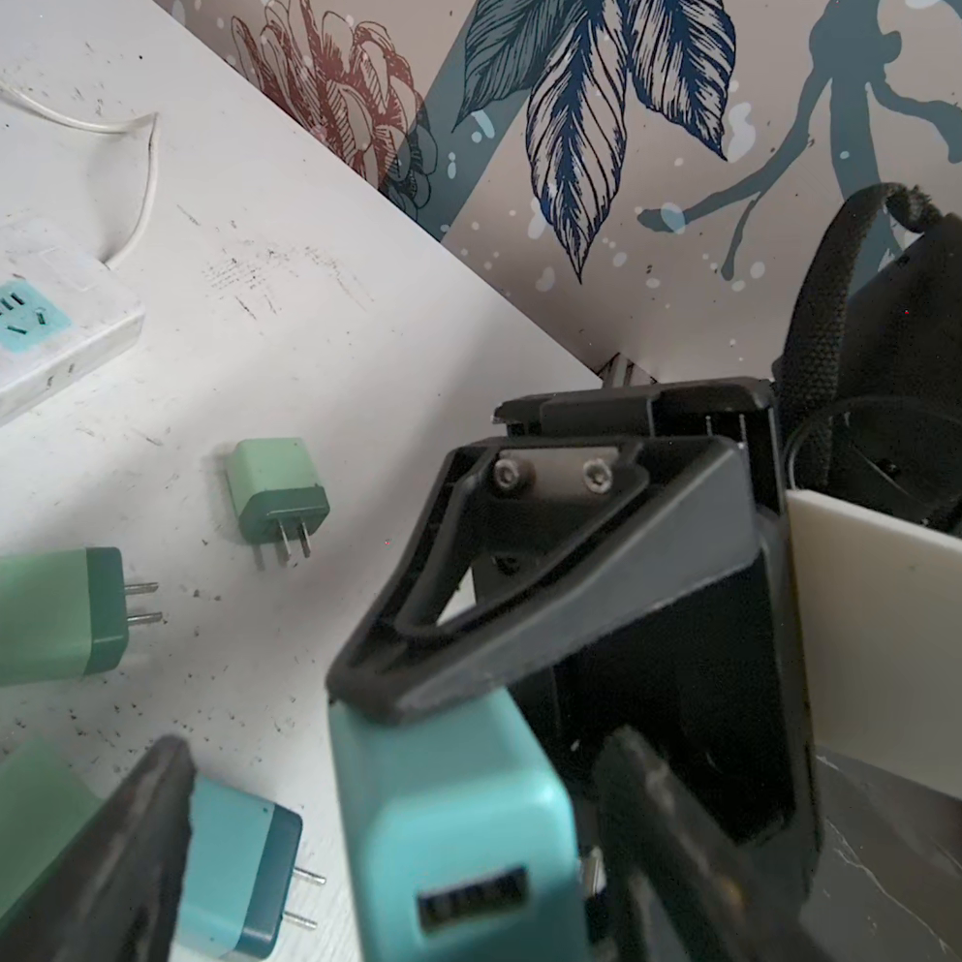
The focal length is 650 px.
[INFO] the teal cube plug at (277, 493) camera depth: 324 mm
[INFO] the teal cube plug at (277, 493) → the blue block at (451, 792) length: 260 mm
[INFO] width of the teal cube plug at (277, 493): 46 mm
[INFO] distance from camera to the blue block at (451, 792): 72 mm
